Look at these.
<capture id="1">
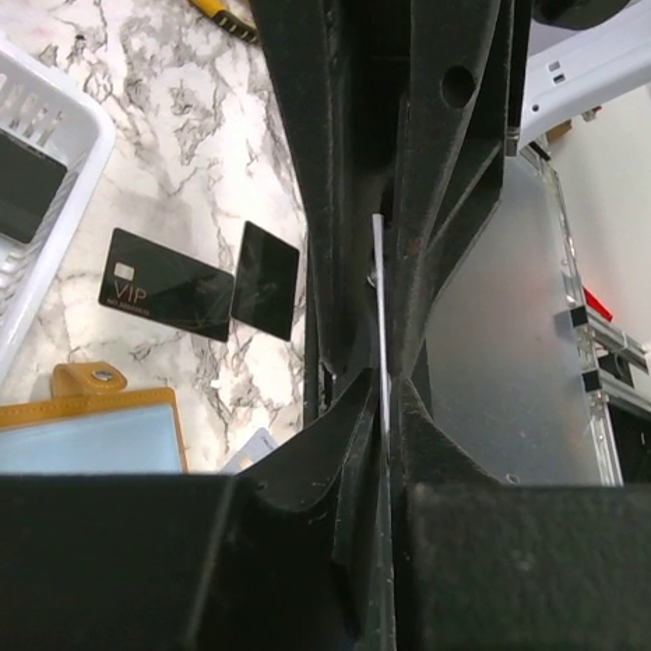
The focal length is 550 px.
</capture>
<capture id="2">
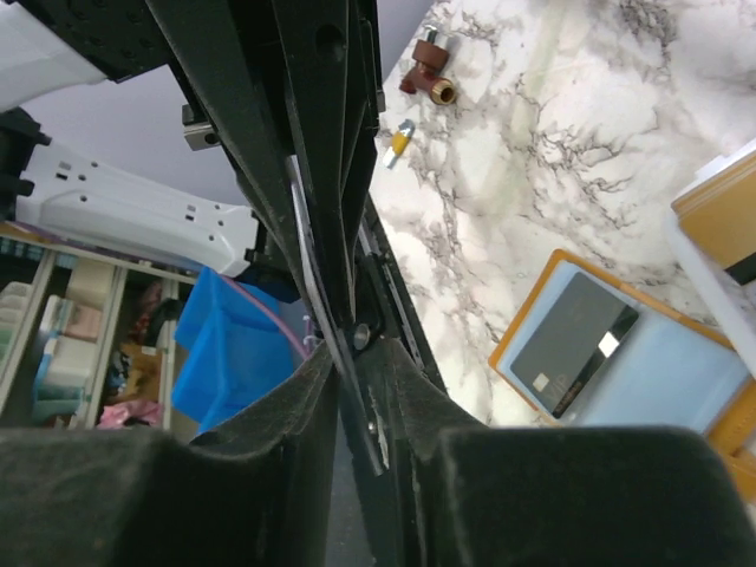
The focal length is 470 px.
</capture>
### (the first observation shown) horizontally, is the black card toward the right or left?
Left.

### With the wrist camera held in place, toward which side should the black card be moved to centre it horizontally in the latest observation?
Left.

